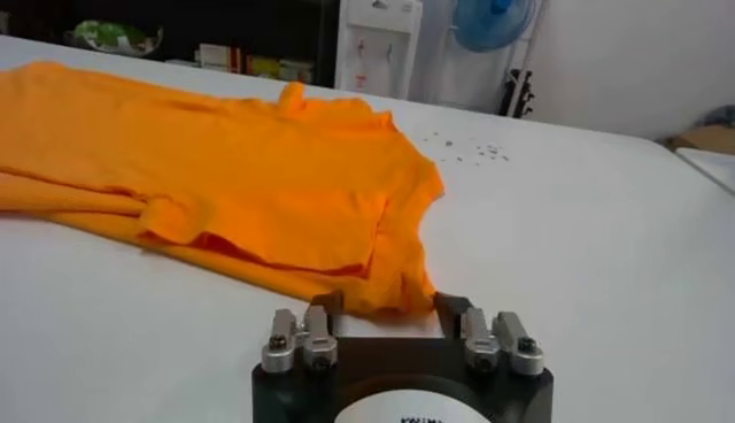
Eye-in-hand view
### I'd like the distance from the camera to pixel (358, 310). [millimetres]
257mm

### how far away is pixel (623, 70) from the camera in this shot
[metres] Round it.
1.71m

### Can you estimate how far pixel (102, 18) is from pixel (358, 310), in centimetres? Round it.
221cm

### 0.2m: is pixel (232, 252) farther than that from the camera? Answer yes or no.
yes

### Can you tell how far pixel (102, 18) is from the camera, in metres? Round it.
1.77m

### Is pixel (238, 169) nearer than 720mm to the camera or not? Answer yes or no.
yes

